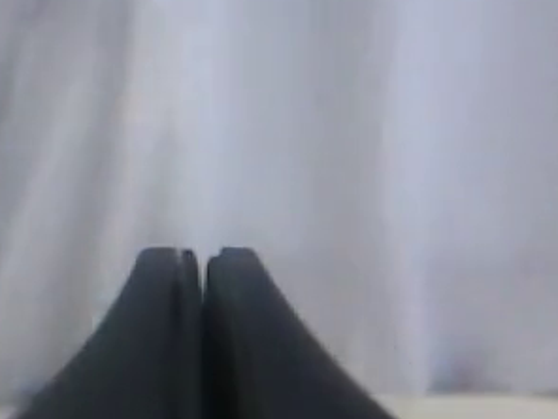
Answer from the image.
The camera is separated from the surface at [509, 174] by 0.68 m.
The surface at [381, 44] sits 0.62 m from the camera.
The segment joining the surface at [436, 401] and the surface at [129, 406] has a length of 0.70 m.
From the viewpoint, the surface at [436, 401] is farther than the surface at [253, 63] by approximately 0.13 m.
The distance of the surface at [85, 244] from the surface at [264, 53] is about 0.19 m.
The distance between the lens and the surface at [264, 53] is 0.62 m.
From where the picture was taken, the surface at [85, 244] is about 0.66 m away.
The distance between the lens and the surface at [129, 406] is 0.08 m.
